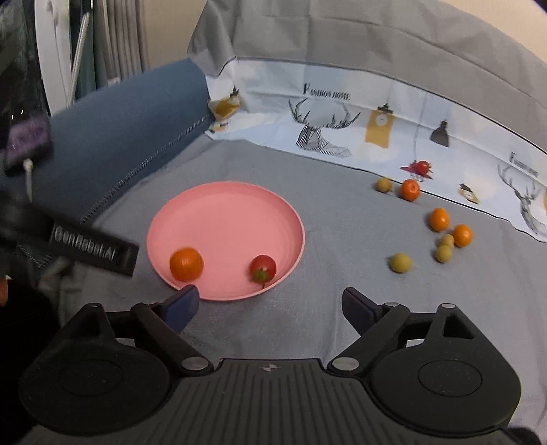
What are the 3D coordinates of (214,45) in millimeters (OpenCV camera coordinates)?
(-149, -477, 526)

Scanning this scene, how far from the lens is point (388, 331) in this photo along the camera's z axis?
7.1 centimetres

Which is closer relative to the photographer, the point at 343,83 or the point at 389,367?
the point at 389,367

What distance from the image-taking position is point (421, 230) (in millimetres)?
374

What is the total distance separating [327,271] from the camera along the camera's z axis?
1.022ft

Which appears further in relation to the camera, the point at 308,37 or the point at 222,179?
the point at 308,37

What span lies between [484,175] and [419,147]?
0.208 m

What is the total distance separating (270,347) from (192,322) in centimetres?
8.6

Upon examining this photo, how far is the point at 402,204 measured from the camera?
0.418 m

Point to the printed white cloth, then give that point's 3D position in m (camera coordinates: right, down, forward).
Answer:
(341,120), at (0.168, -0.265, 0.568)

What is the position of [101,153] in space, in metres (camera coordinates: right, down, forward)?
(-0.254, -0.112, 0.307)

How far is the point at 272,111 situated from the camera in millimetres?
619

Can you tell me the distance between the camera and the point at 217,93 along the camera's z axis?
1.741 feet

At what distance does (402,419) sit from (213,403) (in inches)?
1.53

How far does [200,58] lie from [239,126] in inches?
9.17

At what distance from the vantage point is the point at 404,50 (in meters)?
0.432

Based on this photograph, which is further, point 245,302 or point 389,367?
point 245,302

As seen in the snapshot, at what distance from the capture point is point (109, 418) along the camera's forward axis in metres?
0.032

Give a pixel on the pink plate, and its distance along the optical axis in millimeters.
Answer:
(225, 219), 355 millimeters
